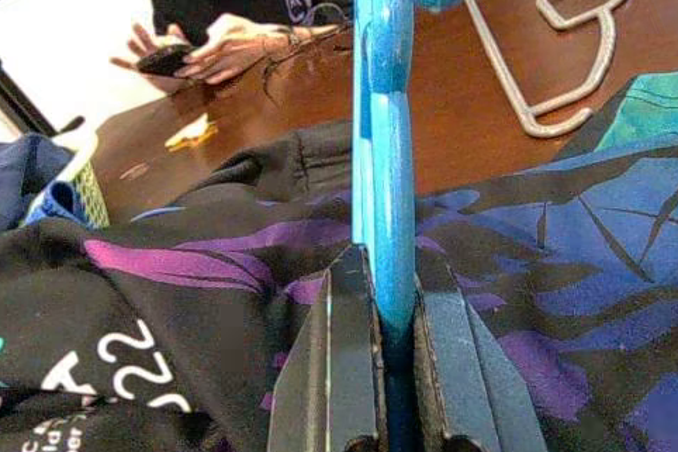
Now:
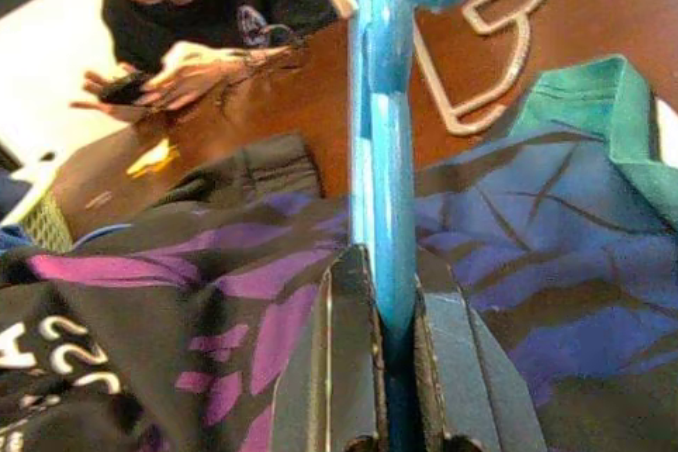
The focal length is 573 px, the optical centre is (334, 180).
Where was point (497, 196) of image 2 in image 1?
[605, 212]
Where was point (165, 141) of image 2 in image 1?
[204, 116]
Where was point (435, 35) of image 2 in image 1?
[502, 26]
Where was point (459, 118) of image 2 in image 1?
[537, 119]
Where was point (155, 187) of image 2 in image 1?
[195, 164]
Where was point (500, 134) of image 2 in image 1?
[591, 141]
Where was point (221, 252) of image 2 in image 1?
[296, 252]
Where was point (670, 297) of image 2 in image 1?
out of view
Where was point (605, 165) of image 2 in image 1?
out of view
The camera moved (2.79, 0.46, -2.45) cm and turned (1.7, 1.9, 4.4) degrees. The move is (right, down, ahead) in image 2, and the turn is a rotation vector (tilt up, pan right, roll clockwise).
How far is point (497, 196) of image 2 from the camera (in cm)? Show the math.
Match in image 1: (605, 212)
Lens distortion: small
With the camera's turn undone = (605, 212) rotated by (-1.7, -1.9, -4.4) degrees = (585, 209)
Disparity in x = 585 − 497 = 88 px
Pixels from centre = 585 − 334 = 251 px
Depth = (focal length × move right − pixels from centre × move ahead) / disparity = (573 × 2.79 − 251 × (-2.45)) / 88 = (1598.67 − (-614.95)) / 88 = 2213.62 / 88 = 25.2 cm
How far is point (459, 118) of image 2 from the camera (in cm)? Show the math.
Match in image 1: (537, 119)
Lens distortion: small
With the camera's turn undone = (537, 119) rotated by (-1.7, -1.9, -4.4) degrees = (511, 122)
Disparity in x = 511 − 459 = 52 px
Pixels from centre = 511 − 334 = 177 px
Depth = (focal length × move right − pixels from centre × move ahead) / disparity = (573 × 2.79 − 177 × (-2.45)) / 52 = (1598.67 − (-433.65)) / 52 = 2032.32 / 52 = 39.1 cm
